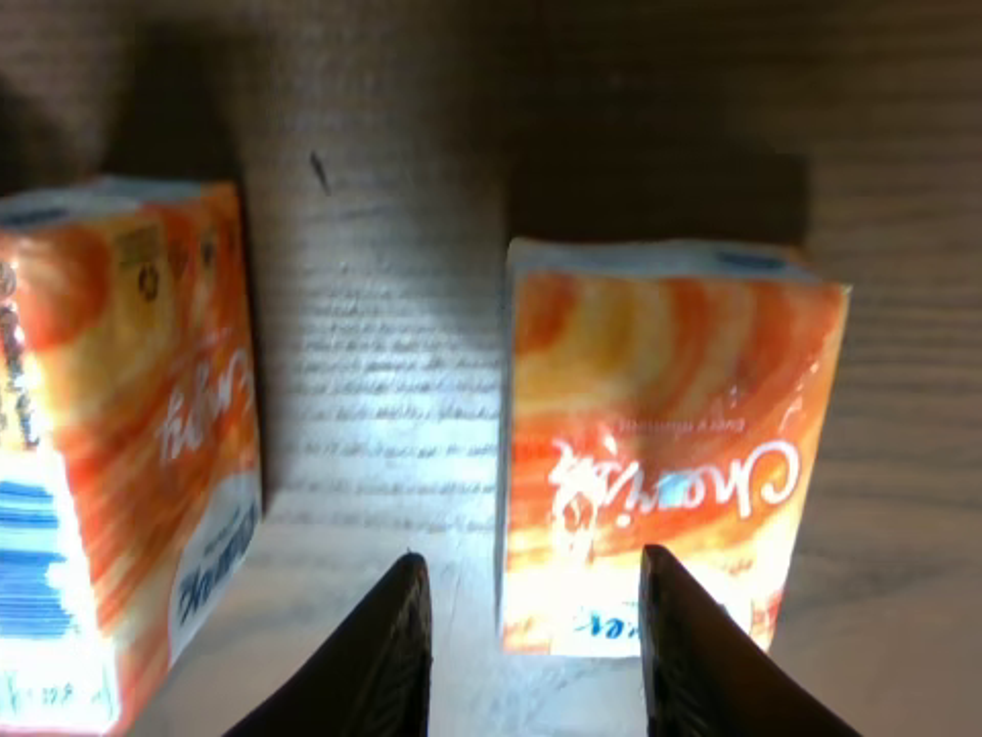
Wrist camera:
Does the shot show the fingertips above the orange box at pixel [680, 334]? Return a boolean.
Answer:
false
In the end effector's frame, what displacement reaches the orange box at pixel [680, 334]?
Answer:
2.3 centimeters to the right; 3.5 centimeters up; 1.9 centimeters forward
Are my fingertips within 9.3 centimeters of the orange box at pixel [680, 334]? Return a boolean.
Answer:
true
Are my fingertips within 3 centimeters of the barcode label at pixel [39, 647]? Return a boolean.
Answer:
false
